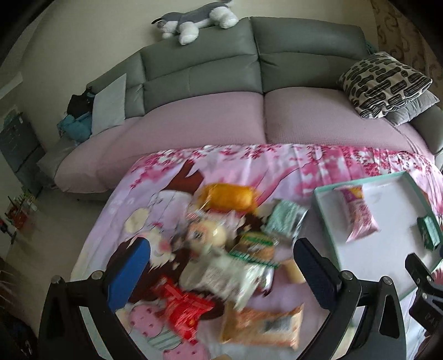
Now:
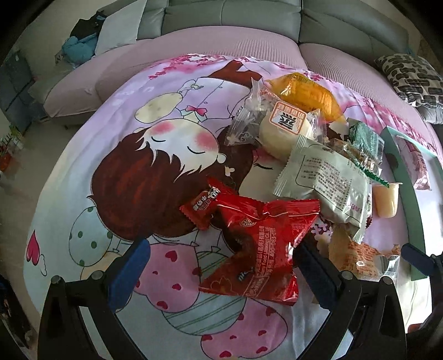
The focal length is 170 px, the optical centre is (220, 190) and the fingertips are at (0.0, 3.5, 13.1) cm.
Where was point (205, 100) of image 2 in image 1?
[163, 214]
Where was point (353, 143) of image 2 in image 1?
[265, 228]
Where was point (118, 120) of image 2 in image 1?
[115, 228]
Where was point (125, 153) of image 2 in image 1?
[122, 255]
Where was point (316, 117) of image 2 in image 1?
[231, 217]
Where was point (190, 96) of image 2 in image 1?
[154, 211]
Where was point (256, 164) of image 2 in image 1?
[191, 259]
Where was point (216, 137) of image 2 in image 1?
[170, 243]
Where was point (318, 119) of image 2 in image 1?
[234, 217]
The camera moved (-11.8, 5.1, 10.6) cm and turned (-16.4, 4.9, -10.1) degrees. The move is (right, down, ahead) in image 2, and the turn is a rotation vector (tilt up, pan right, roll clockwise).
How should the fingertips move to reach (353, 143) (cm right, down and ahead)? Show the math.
Same point in image 1: (265, 228)
Lens distortion: too large to triangulate
Estimated depth ≈ 15.2 cm
Right of the camera ≈ 15.9 cm
Down from the camera ≈ -5.7 cm
Offset = (right, down, depth) - fingertips = (15.9, -5.7, 15.2) - (0.0, 3.5, 13.1) = (15.9, -9.2, 2.1) cm
Between the fingers? no
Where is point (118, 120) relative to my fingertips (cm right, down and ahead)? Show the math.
Same point in image 1: (115, 228)
Lens distortion: too large to triangulate
Estimated depth ≈ 19.6 cm
Right of the camera ≈ -14.6 cm
Down from the camera ≈ -10.0 cm
Offset = (right, down, depth) - fingertips = (-14.6, -10.0, 19.6) - (0.0, 3.5, 13.1) = (-14.6, -13.5, 6.5) cm
Between the fingers? no
